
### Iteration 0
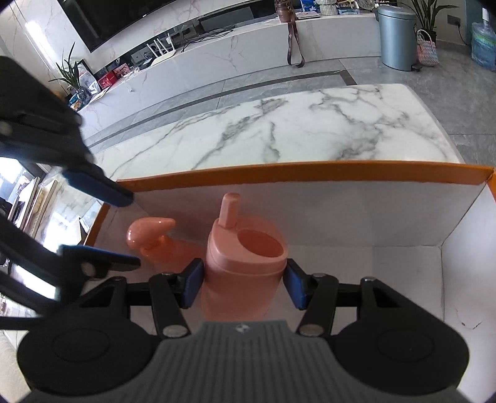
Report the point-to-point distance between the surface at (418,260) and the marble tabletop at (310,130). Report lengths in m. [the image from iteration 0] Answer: 0.212 m.

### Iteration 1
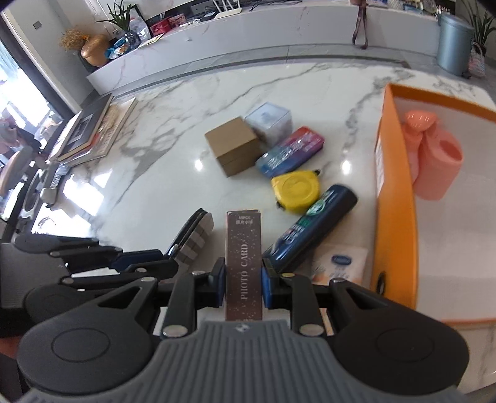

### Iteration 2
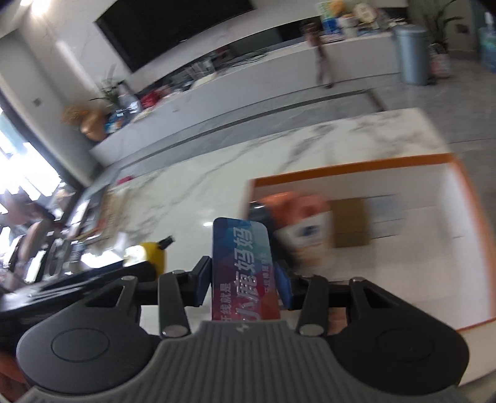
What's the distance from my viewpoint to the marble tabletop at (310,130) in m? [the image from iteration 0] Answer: 0.292 m.
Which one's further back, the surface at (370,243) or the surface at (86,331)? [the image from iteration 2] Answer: The surface at (370,243).
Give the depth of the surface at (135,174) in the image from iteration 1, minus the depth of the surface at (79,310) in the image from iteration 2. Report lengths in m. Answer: 0.287 m.
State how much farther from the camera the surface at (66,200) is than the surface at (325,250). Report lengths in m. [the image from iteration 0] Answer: 0.204 m.
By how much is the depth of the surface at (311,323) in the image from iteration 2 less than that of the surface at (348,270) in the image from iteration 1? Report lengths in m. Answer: 0.134 m.
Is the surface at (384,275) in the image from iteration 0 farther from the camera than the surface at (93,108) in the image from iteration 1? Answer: No.
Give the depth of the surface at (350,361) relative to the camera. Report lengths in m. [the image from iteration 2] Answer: 0.044 m.
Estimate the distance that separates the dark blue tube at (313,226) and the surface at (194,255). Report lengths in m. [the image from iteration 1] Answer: 0.129 m.
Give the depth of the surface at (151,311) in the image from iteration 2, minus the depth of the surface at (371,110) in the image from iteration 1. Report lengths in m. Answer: 0.091 m.
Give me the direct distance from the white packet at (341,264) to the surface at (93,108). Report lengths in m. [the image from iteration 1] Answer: 0.596 m.
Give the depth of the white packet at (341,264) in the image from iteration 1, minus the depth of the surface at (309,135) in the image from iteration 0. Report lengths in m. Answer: -0.087 m.
